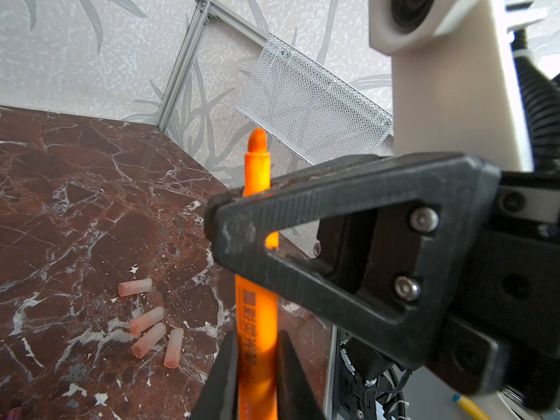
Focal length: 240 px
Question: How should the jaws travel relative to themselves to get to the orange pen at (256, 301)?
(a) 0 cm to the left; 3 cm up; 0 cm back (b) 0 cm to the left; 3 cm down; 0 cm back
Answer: a

